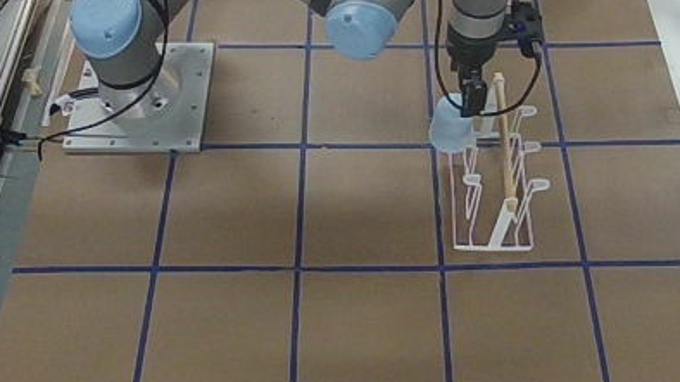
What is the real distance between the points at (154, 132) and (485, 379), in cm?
72.9
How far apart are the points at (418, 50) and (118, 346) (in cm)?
78.0
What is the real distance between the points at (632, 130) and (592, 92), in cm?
10.6
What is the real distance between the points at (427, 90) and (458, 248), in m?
0.333
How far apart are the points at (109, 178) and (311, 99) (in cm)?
39.9
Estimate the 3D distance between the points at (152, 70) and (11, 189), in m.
1.216
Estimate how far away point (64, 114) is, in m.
1.213
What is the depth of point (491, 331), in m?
1.009
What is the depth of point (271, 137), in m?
1.192
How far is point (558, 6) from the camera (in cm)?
135.3
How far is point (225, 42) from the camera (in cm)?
130.7
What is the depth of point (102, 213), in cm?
111.6
